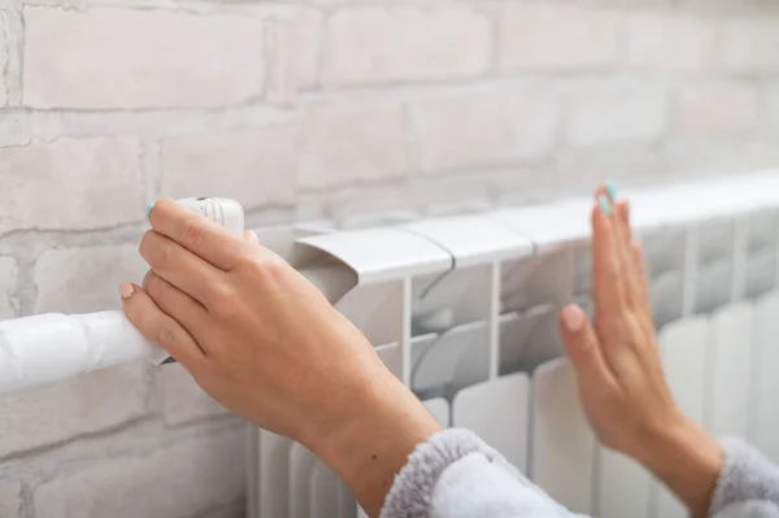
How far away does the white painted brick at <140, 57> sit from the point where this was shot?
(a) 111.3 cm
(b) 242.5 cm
(a) 111.3 cm
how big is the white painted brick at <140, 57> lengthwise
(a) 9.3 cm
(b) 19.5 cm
(b) 19.5 cm
